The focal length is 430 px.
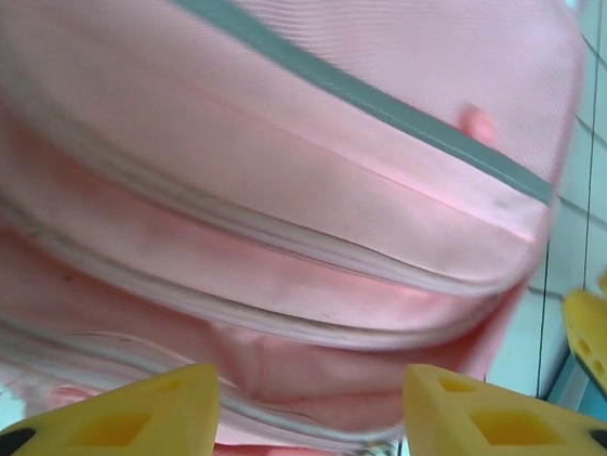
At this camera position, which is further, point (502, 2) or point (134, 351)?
point (502, 2)

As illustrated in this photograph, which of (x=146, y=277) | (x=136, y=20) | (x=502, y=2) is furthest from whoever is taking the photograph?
(x=502, y=2)

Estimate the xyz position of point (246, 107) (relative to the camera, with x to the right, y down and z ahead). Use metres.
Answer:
(-0.017, -0.036, 0.129)

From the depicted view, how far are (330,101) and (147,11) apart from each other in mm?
59

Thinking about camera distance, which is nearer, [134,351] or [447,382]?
[447,382]

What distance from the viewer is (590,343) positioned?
0.239m

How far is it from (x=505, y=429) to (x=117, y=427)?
0.215 ft

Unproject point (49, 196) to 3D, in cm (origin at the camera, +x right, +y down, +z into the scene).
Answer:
(-7.0, -0.9, 11.7)

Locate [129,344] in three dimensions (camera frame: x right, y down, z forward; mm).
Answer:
(-54, 36, 133)

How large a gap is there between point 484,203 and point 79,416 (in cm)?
15.5

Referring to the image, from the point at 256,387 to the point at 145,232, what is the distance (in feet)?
0.209

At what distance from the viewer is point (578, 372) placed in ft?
1.344

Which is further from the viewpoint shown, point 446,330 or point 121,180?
point 446,330

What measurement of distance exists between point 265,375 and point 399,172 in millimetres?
86

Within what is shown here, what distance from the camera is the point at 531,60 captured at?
18.7 centimetres

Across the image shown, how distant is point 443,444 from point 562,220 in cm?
45.3

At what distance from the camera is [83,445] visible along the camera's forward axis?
0.203 ft

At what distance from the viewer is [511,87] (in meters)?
0.183

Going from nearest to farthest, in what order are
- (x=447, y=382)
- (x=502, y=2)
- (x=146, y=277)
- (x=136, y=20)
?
(x=447, y=382) → (x=136, y=20) → (x=146, y=277) → (x=502, y=2)

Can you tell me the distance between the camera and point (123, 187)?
123mm

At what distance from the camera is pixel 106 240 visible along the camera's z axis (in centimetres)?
12.8

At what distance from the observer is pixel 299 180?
5.56 inches

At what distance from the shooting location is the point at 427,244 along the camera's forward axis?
0.163 m
